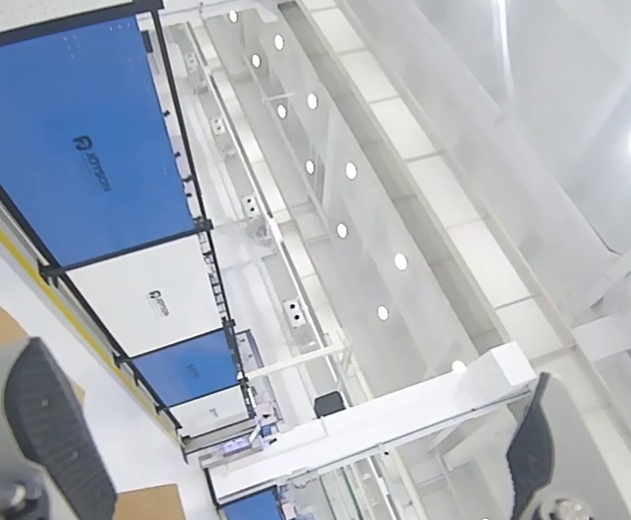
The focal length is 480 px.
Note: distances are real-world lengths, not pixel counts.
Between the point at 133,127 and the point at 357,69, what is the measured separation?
5261 mm

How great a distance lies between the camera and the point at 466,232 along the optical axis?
5.932 m

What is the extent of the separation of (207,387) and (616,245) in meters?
4.287

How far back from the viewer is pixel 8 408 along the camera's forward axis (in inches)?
2.89

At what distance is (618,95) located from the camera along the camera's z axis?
4541 mm

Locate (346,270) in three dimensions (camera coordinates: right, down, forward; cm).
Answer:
(51.9, 18.9, 789.3)

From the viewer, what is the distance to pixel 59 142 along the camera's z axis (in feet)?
7.891

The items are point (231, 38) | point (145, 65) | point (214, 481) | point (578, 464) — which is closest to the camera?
point (578, 464)

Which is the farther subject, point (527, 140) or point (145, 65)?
point (527, 140)

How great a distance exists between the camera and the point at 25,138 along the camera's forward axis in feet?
7.628

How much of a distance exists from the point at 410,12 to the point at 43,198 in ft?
17.881

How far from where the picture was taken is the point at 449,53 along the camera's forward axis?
611.9 centimetres

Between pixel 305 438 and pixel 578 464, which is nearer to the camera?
pixel 578 464

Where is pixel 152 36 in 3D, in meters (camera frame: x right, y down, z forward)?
(-0.723, -0.979, 2.249)

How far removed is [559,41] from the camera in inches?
195.81

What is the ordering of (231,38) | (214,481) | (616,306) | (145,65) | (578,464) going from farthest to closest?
(231,38) > (214,481) > (616,306) > (145,65) > (578,464)

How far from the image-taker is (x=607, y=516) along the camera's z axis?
81mm

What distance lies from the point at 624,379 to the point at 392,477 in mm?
3565

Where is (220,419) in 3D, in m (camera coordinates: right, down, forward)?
(-1.127, 1.889, 5.438)

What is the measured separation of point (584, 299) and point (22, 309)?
16.777ft

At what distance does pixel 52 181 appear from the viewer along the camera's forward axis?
2.527 metres

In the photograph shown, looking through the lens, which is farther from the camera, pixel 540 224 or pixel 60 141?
pixel 540 224

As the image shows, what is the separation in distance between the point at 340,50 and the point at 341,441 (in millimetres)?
5420
